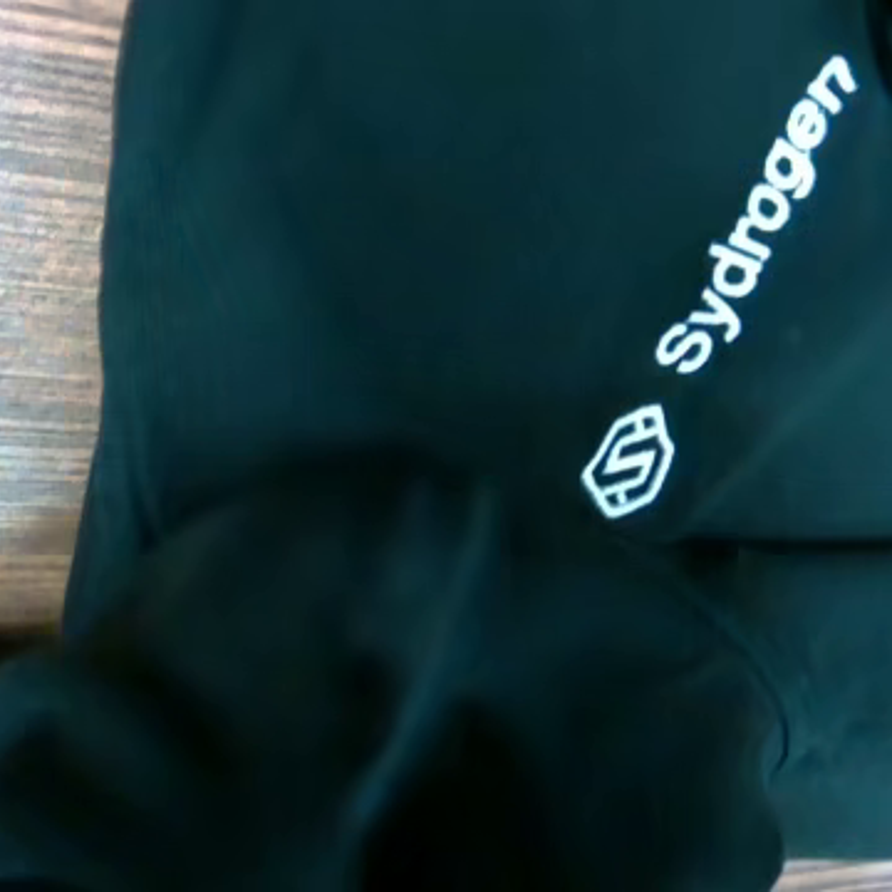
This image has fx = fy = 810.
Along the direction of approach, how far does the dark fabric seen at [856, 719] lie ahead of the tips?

roughly 84 mm

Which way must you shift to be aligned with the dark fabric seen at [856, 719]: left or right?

right

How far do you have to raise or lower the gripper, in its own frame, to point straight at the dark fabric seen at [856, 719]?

down by 82 mm

